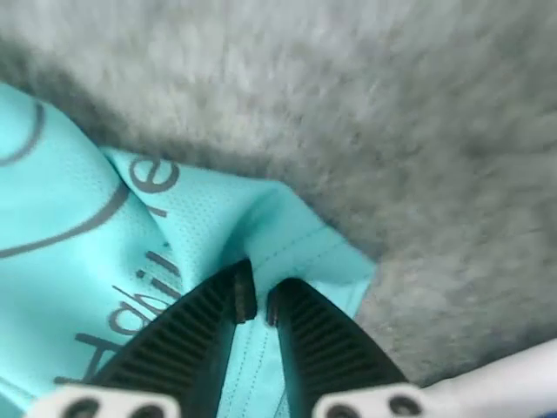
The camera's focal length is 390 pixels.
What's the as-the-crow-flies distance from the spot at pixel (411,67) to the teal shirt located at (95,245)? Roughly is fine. Approximately 10 centimeters
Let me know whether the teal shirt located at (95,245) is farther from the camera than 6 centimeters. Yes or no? Yes
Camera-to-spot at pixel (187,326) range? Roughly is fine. Approximately 10 centimeters
